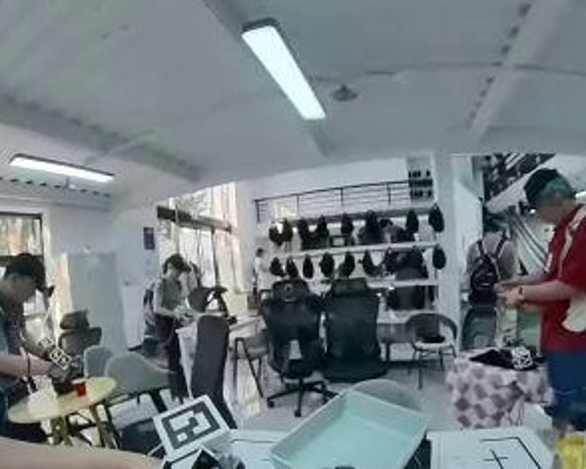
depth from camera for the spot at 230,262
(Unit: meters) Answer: About 5.715m
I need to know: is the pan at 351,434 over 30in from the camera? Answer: No
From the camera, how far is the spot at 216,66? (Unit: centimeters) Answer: About 245.9cm
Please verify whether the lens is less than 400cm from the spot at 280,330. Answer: Yes
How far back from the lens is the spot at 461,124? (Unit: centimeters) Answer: About 345.7cm
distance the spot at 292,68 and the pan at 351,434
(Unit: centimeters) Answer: About 216.4cm
